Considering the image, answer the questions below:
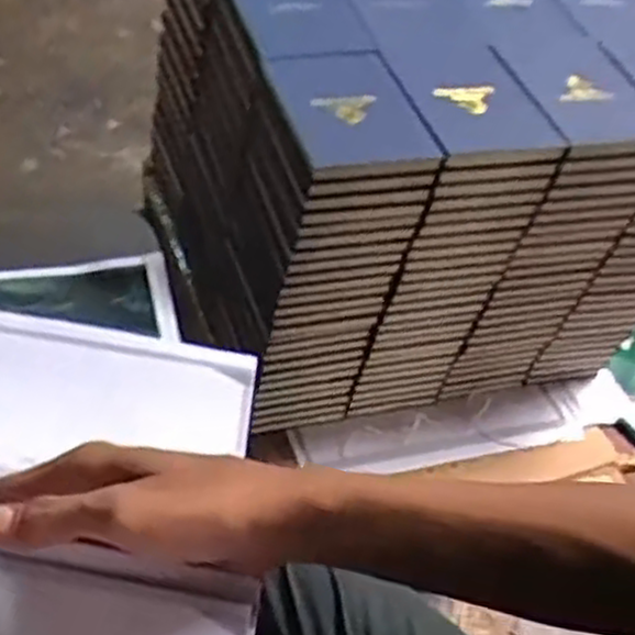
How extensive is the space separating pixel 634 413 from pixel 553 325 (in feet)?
0.830

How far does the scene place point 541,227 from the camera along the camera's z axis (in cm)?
111.1

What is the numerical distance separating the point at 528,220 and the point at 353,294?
23.0 centimetres

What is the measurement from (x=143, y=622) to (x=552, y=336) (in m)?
1.070

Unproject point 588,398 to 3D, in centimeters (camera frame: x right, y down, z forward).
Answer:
(42.4, 13.0, 139.1)

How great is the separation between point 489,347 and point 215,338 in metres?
0.430

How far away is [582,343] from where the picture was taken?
137.2cm

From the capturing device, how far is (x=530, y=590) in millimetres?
397

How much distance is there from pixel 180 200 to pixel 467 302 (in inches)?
21.62

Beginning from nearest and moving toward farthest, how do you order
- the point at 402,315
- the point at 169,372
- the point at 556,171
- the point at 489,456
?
the point at 169,372, the point at 556,171, the point at 402,315, the point at 489,456

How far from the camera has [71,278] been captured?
509 mm

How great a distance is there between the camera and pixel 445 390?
4.359 ft

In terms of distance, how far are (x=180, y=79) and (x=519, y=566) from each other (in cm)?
118.3

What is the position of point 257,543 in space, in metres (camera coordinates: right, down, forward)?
(-0.025, 0.094, 0.351)

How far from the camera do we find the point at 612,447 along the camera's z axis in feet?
4.465

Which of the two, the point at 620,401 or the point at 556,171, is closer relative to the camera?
the point at 556,171

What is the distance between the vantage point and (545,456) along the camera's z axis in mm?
1331

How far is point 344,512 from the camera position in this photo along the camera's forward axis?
358mm

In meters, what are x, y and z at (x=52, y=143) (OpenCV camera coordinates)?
(-0.604, -0.395, 1.953)

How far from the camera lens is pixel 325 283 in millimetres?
1083

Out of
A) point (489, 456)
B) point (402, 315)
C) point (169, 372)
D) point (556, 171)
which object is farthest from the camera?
point (489, 456)

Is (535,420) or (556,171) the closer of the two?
(556,171)

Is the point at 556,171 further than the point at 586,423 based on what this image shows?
No
